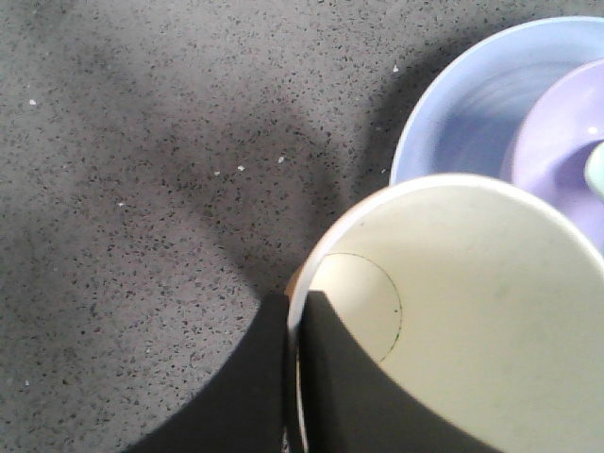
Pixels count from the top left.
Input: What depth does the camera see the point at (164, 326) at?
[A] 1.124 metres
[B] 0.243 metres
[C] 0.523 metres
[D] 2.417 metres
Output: B
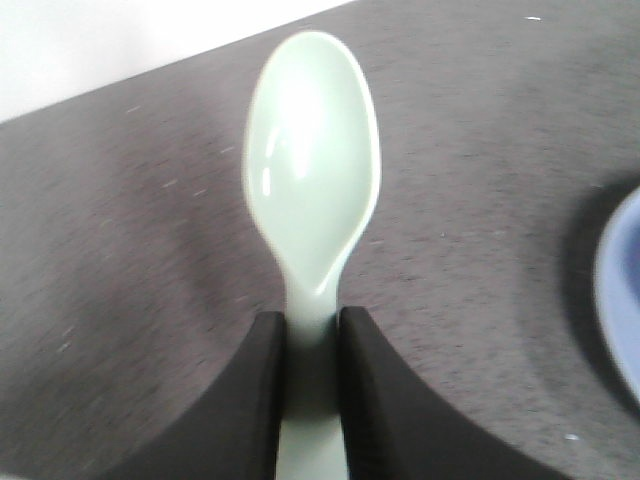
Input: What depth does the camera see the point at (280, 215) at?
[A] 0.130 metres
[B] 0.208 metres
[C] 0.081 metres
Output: A
